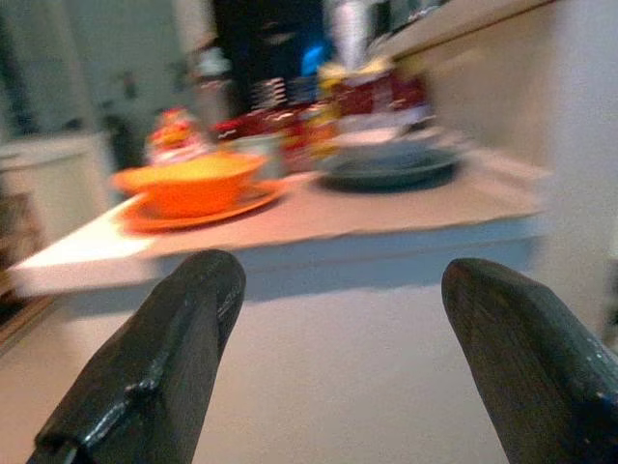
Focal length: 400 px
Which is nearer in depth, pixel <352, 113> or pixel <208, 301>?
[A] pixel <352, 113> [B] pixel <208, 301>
[B]
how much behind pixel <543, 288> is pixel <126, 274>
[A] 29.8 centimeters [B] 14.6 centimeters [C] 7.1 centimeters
[A]
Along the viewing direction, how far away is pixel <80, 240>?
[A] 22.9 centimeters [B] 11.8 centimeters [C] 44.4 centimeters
[C]
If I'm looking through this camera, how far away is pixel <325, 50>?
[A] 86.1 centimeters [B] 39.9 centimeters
[A]
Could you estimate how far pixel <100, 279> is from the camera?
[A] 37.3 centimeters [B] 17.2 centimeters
[A]
